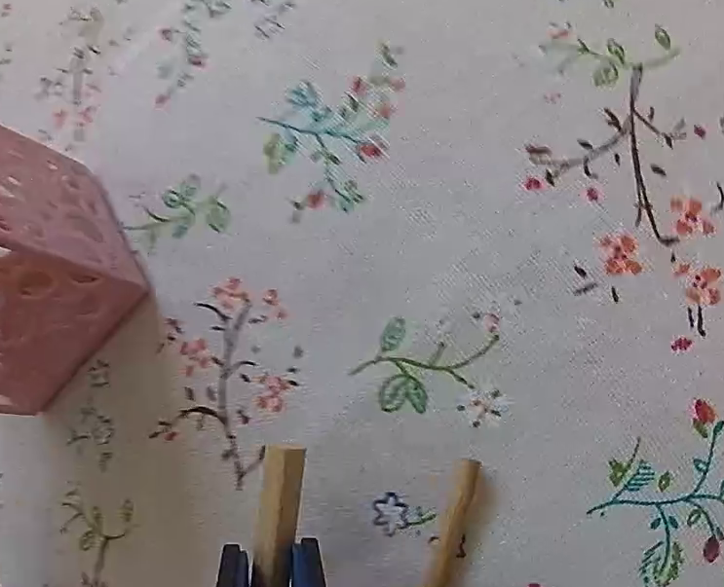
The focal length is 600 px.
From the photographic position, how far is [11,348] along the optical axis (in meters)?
0.155

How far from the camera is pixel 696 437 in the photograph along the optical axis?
0.110 meters

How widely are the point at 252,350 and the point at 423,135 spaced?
0.072 meters

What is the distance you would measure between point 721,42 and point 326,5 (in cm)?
11.8

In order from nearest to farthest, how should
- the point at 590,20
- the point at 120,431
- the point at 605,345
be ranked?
1. the point at 605,345
2. the point at 590,20
3. the point at 120,431

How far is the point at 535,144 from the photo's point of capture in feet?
0.462

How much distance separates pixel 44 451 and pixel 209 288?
0.086 metres

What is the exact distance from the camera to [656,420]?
114mm

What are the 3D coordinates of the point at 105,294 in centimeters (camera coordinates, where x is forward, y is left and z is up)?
(16.5, 7.4, 0.2)

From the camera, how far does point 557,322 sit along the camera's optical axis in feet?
0.421

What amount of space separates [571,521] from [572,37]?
0.393 ft

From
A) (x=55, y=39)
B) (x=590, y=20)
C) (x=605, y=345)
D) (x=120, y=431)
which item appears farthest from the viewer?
(x=55, y=39)

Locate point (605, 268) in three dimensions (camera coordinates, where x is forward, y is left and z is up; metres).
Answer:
(0.127, -0.054, 0.008)

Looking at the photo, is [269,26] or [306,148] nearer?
[306,148]

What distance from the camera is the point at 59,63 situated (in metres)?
0.237

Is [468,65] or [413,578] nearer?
[413,578]

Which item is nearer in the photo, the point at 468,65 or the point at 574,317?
the point at 574,317

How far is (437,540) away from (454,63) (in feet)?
0.399

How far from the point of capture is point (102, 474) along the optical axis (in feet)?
0.549

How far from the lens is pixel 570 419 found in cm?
12.1

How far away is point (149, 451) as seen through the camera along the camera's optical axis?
0.162m

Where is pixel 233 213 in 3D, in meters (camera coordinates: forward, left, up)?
(0.171, 0.036, 0.024)

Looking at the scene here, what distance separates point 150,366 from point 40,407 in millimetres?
51
